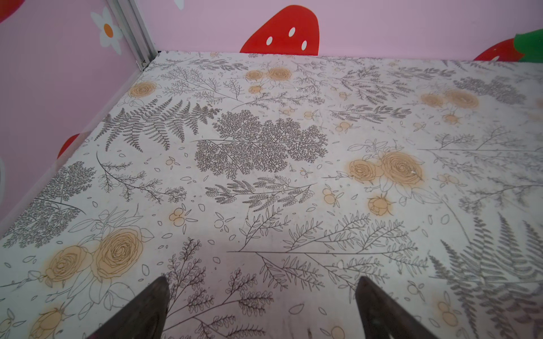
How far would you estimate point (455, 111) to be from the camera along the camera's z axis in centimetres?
25.1

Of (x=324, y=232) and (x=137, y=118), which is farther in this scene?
(x=137, y=118)

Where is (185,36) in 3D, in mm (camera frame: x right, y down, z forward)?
(-155, -265, 379)

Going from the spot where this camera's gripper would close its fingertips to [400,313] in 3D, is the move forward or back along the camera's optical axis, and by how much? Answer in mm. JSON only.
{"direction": "back", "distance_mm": 26}

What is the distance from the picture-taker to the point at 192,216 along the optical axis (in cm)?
17.7

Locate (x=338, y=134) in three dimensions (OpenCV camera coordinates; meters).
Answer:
(0.092, -0.050, 0.231)

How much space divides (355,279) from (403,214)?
0.249 feet

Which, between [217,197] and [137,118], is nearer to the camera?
[217,197]

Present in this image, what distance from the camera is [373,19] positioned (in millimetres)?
330

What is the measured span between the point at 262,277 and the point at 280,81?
0.266m

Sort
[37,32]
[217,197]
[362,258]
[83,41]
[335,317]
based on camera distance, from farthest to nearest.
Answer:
[83,41] → [37,32] → [217,197] → [362,258] → [335,317]

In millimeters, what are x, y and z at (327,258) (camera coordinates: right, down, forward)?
(52, 61, 154)

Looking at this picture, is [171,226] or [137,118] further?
[137,118]

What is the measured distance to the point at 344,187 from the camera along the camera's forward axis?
0.190m

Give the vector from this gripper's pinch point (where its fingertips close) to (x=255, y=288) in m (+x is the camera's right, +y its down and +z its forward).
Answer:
(-0.005, 0.027, 0.049)

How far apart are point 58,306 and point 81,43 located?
0.342 meters

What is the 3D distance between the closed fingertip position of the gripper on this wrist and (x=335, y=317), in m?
0.075

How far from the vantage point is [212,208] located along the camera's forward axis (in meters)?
0.181

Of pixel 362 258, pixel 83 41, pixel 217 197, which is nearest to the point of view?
pixel 362 258

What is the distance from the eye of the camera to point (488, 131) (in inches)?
9.02

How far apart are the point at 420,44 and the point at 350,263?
0.413m

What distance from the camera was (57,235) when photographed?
0.170 meters

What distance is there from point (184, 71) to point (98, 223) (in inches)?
10.19

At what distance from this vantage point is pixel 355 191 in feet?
0.614

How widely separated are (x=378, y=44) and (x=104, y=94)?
50.1cm

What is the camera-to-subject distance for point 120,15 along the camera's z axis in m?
0.340

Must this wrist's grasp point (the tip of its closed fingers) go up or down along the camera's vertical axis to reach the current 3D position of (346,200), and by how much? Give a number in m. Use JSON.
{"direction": "up", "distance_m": 0.030}
